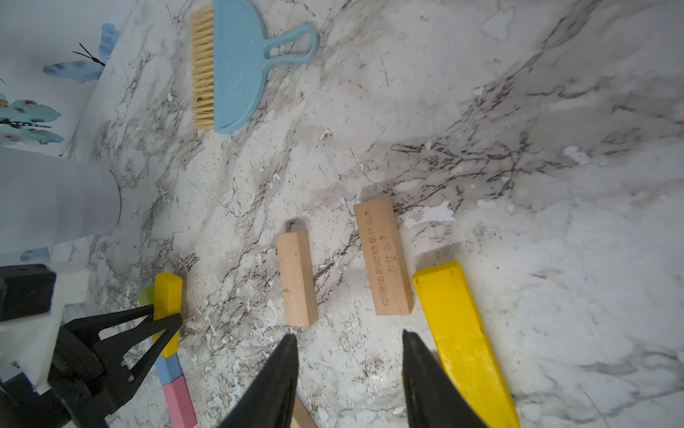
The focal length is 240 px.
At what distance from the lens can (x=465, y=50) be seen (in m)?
0.147

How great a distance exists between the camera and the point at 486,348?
13.9 cm

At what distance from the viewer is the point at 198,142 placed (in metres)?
0.272

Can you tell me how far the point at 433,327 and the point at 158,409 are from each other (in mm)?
443

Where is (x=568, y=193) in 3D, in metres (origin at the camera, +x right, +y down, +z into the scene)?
(0.121, -0.009, 0.129)

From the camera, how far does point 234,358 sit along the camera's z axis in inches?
10.50

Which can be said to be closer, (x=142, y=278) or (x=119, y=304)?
(x=142, y=278)

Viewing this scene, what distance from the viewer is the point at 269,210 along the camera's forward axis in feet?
0.757

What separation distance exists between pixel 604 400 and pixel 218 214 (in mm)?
322

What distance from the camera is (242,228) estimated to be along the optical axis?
0.249 meters

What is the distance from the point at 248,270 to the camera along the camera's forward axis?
249 mm

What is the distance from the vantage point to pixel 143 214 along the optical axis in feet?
1.118

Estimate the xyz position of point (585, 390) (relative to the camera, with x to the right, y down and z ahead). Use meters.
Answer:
(0.133, 0.091, 0.131)

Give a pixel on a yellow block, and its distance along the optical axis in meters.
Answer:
(462, 334), 0.144 meters

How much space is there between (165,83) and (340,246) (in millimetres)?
297

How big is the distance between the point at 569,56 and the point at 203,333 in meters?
0.397

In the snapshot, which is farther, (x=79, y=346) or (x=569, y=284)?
(x=79, y=346)

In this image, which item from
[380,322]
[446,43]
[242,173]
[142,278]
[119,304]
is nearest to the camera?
[446,43]
